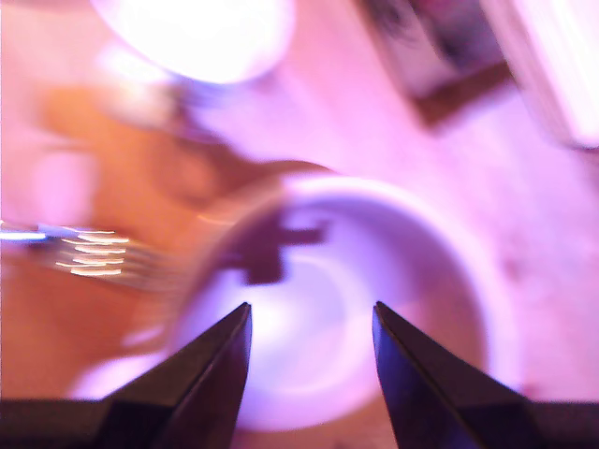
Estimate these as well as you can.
(1) Can you measure the spot at pixel (553, 20) to the spot at pixel (62, 110)?
[A] 0.28 m [B] 0.58 m
Solution: A
(2) Can you measure the spot at pixel (583, 285) to the spot at pixel (54, 21)?
[A] 0.46 m [B] 0.82 m [C] 0.26 m [D] 0.15 m
Solution: A
(3) Can you measure the spot at pixel (554, 28) to the spot at pixel (275, 78)?
[A] 0.08 m [B] 0.18 m
Solution: B
(4) does the spot at pixel (583, 285) sit further than 0.3 m away from the lens
[A] Yes [B] No
Solution: A
(5) Between the spot at pixel (54, 21) and the spot at pixel (553, 20), which is at greater depth?
[A] the spot at pixel (54, 21) [B] the spot at pixel (553, 20)
Solution: A
(6) Find the depth of the spot at pixel (46, 275).
[A] 0.27 m [B] 0.09 m [C] 0.15 m
Solution: A
(7) What's the depth of the spot at pixel (554, 28) in this frame?
[A] 0.20 m [B] 0.10 m
Solution: A
(8) What depth would a depth sensor at the camera report for the spot at pixel (62, 110)?
[A] 0.17 m [B] 0.27 m
Solution: B
